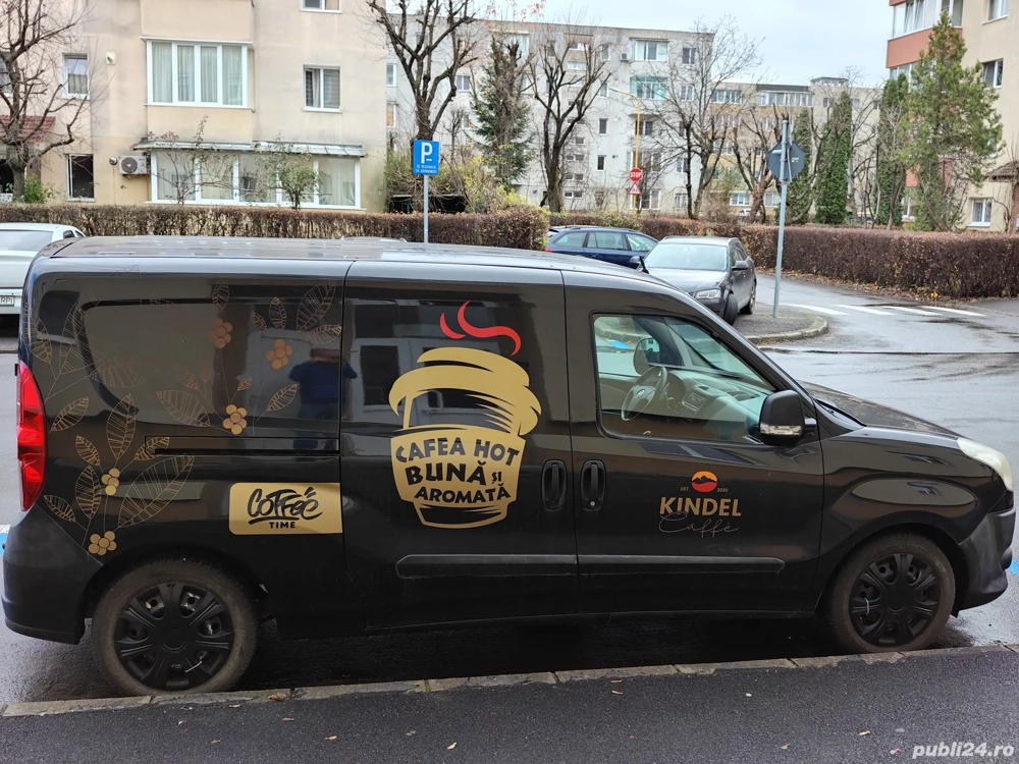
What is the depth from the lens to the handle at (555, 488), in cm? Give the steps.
Opposite edges: (554, 460), (554, 510)
True span across the line of sight ≈ 20.6 cm
Apparent span = 510 - 460 = 50 px
Focal length ≈ 1030 px
Depth = focal length · true span / apparent span = 1030 · 20.6 / 50 = 424.4 cm
